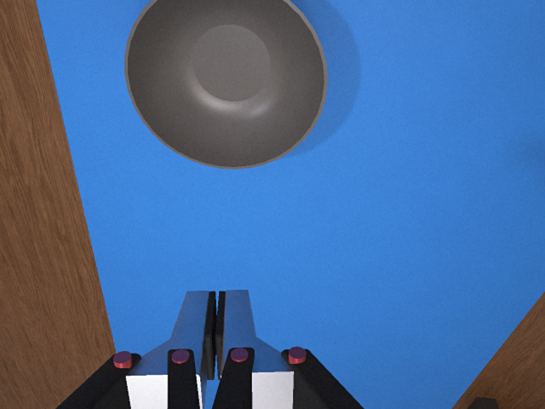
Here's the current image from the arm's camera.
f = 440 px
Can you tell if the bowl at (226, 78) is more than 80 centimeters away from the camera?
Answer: Nope.
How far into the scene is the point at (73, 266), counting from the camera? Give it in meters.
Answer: The z-distance from the camera to the point at (73, 266) is 1.747 meters.
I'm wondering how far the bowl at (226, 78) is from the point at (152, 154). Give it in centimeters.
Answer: The actual distance between the point at (152, 154) and the bowl at (226, 78) is close to 13.2 centimeters.
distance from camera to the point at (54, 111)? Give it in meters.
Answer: The depth of the point at (54, 111) is 1.294 meters.
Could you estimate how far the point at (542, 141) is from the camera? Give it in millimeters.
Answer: Seen from the camera, the point at (542, 141) lies at a depth of 466 millimeters.
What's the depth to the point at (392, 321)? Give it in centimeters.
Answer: The depth of the point at (392, 321) is 67.3 centimeters.
